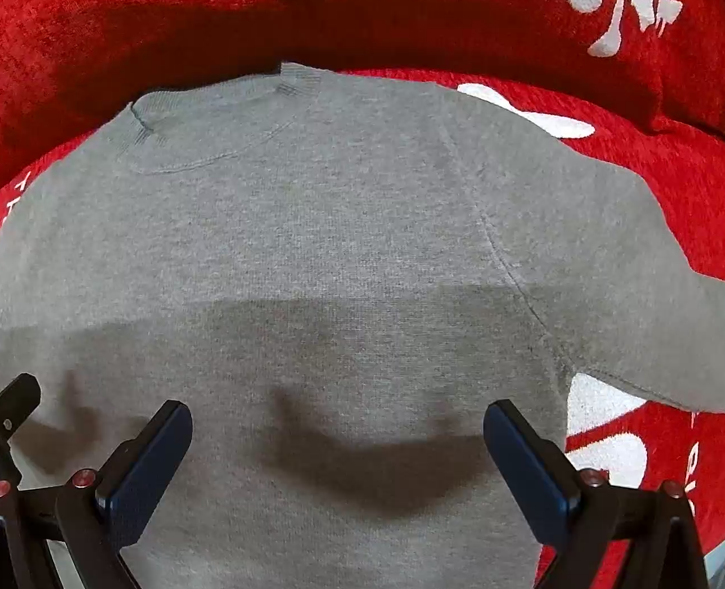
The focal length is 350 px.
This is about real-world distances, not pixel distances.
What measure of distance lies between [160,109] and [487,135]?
237mm

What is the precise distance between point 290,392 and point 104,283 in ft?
0.465

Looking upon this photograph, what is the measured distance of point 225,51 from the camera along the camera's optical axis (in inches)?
7.13

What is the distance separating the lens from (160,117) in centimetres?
20.7

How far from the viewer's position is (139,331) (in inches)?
6.66

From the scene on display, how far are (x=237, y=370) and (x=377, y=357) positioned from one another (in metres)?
0.070

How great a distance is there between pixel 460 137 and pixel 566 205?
0.253 feet

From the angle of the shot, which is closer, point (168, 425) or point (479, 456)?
point (168, 425)

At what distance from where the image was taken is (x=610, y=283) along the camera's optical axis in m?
0.168

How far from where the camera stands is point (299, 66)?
0.204 metres

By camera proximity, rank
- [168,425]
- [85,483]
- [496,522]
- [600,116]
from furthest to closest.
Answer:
[600,116] > [496,522] > [168,425] > [85,483]

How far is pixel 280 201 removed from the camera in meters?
0.187

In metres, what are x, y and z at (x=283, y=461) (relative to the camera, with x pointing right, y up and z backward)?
(-0.037, -0.081, -0.151)

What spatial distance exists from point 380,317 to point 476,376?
0.055 m

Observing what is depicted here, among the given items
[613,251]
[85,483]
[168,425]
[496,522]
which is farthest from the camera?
[613,251]

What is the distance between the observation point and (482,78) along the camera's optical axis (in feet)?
0.720

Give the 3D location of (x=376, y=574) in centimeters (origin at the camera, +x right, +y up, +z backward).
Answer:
(1.0, -14.1, -13.5)

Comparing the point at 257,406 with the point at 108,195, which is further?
the point at 108,195

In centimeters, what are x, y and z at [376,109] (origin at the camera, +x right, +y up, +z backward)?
(1.1, 11.9, -20.1)

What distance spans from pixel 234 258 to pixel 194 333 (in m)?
0.046

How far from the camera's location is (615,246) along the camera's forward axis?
0.565 feet

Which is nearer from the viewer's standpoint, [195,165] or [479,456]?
[479,456]

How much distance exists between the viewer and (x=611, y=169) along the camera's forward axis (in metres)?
0.183
